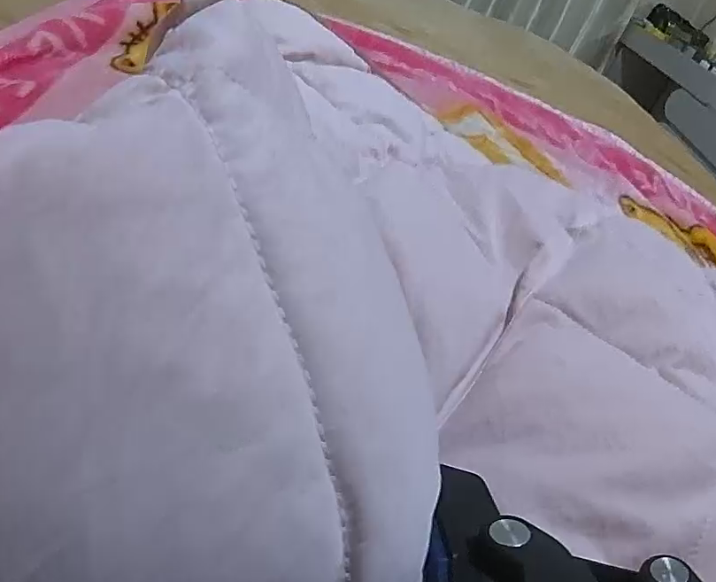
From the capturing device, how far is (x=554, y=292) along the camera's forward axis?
161 mm

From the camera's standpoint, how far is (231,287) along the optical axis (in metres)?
0.065

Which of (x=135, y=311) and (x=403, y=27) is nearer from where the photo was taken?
(x=135, y=311)

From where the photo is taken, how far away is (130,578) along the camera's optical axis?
0.172ft

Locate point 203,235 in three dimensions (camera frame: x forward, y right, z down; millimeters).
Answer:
(66, -19, -7)

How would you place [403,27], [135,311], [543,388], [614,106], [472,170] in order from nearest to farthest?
[135,311], [543,388], [472,170], [403,27], [614,106]

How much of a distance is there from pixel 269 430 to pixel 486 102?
67.8 cm

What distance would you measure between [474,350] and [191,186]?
90 millimetres

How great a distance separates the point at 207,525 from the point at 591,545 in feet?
0.297

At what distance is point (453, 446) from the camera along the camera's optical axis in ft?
0.398

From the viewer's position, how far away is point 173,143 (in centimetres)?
7.0

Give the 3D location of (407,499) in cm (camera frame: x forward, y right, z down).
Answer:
(7.1, 0.7, 2.8)

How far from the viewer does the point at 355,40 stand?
0.649 m

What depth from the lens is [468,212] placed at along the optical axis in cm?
18.1

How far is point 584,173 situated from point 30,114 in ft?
1.933

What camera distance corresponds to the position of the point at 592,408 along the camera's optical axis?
0.420 feet

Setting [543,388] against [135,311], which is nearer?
[135,311]

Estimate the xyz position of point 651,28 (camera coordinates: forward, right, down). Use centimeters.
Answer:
(238.4, 161.2, -139.9)

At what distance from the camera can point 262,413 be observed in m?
0.062

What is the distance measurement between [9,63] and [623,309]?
466 mm

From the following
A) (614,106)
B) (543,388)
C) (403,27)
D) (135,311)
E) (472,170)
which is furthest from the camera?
(614,106)

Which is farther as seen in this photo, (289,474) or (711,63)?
(711,63)

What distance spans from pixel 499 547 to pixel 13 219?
8.3 cm
